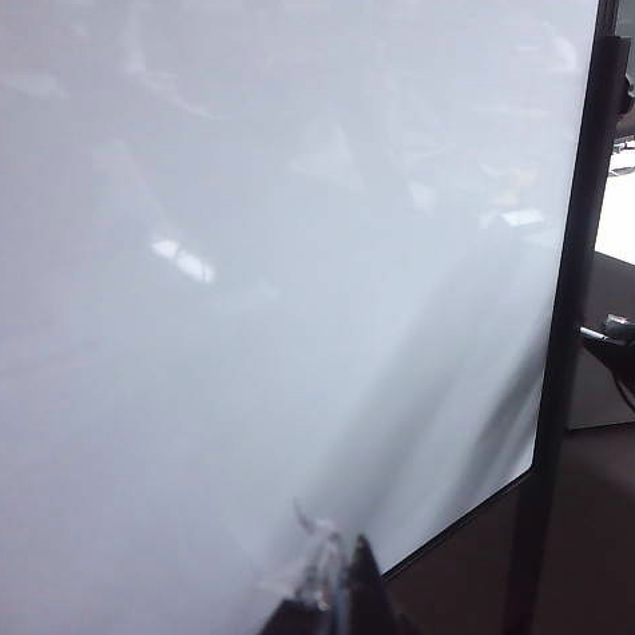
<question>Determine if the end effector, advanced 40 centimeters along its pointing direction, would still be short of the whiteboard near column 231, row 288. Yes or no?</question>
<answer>no</answer>
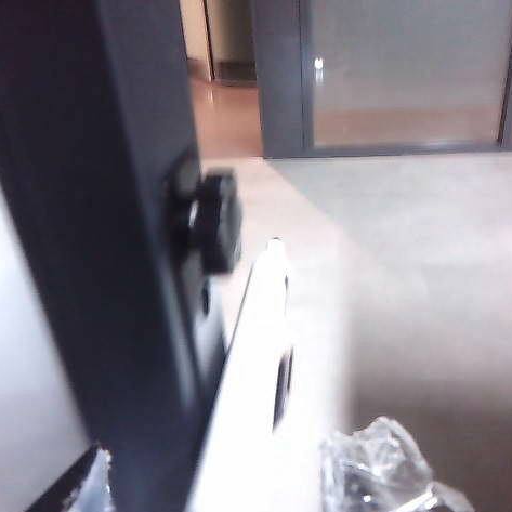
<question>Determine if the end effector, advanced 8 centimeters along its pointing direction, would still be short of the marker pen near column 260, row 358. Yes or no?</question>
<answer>no</answer>
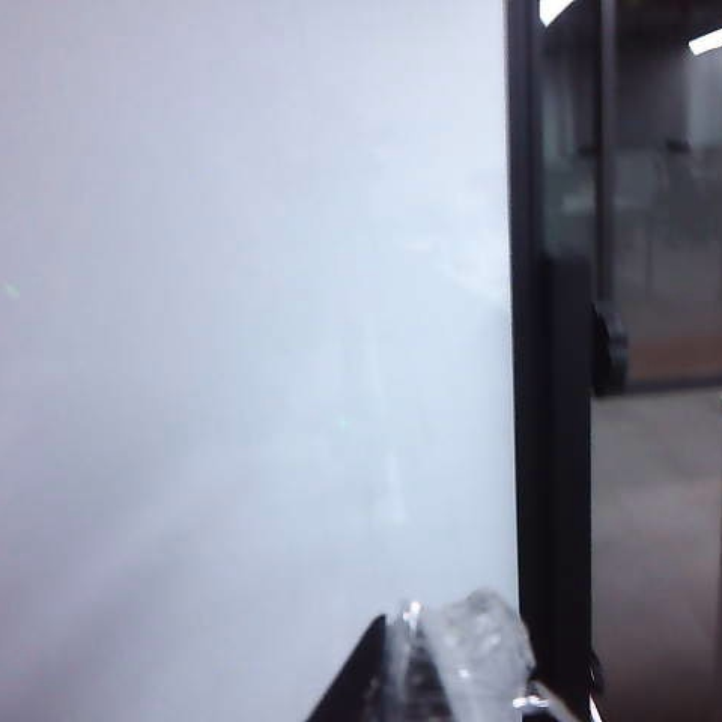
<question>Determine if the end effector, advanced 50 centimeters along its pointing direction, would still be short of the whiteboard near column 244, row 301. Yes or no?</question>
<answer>no</answer>
